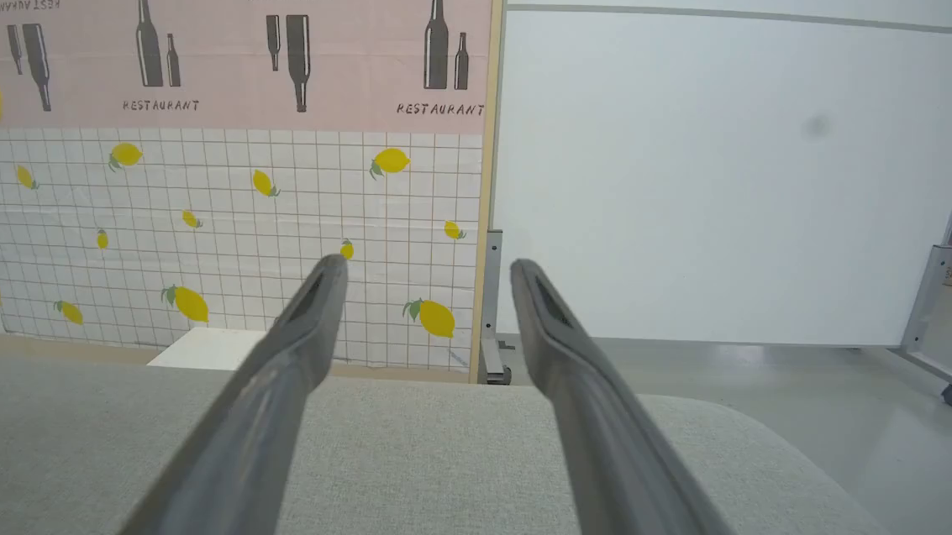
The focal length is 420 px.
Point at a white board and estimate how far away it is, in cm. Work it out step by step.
Position in the image: (722, 193)
Opposite edges: (716, 340), (730, 19)
Span in the image = √((730 − 716)² + (340 − 19)²) = 321 px
True span ≈ 77.7 cm
Depth = focal length × true span / span in the image = 420 × 77.7 / 321 = 101.7 cm
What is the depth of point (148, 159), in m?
0.885
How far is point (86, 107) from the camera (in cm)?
86.5
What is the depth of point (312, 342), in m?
0.084
